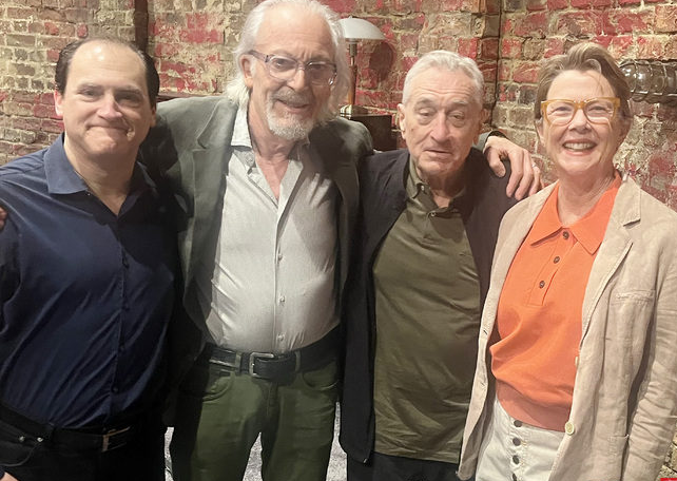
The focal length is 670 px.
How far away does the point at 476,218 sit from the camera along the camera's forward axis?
171 cm

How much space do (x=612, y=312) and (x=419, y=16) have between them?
2.89 m

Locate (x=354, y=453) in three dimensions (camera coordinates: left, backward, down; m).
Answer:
(-0.05, -1.90, 0.61)

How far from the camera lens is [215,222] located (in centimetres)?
178

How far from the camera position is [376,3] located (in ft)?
13.3

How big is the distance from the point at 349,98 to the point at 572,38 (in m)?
1.46

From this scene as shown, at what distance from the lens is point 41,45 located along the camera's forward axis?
193 inches

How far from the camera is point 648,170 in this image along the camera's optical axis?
2264mm

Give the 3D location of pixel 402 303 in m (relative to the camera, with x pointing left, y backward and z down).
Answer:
(-0.17, -1.77, 0.17)

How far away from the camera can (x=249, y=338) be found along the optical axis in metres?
1.82

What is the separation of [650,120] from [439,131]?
3.47 ft

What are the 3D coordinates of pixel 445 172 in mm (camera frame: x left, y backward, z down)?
(-270, -1678, -171)

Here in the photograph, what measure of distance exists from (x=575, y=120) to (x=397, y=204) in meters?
0.59

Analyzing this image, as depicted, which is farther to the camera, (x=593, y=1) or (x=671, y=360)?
(x=593, y=1)

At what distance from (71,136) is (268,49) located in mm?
543

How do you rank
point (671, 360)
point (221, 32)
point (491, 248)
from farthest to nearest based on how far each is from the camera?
point (221, 32), point (491, 248), point (671, 360)

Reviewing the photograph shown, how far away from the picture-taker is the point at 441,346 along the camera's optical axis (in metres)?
1.74

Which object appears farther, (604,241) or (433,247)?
(433,247)

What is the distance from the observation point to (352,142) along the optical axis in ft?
6.45

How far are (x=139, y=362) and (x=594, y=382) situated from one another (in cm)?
106

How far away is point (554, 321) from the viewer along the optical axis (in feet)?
4.47

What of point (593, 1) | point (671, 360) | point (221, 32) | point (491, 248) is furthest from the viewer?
point (221, 32)
